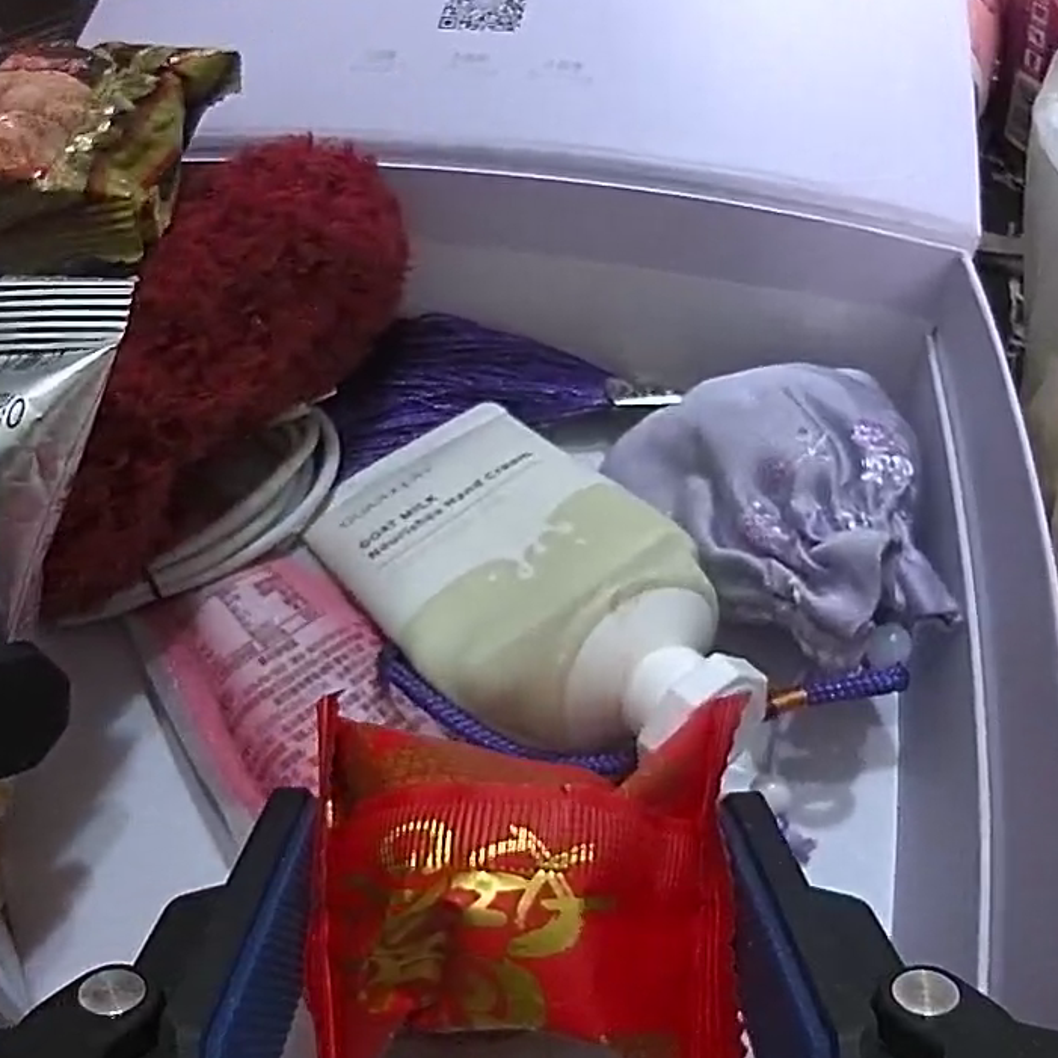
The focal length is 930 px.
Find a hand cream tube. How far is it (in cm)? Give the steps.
Position in the image: (519, 574)
Opposite edges: (465, 708), (627, 492)
Apparent size = sqrt((627 - 465)**2 + (708 - 492)**2) = 270 px
Real size ~ 4.6 cm
Distance = focal length * real size / apparent size = 930 * 4.6 / 270 = 15.8 cm
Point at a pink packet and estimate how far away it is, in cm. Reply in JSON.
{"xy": [266, 667], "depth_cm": 15.8}
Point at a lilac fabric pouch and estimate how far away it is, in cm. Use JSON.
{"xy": [793, 483], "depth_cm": 14.7}
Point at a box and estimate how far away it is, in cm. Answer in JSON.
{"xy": [1005, 500], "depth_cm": 13.3}
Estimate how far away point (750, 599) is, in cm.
14.6
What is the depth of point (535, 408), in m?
0.202
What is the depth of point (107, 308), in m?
0.111
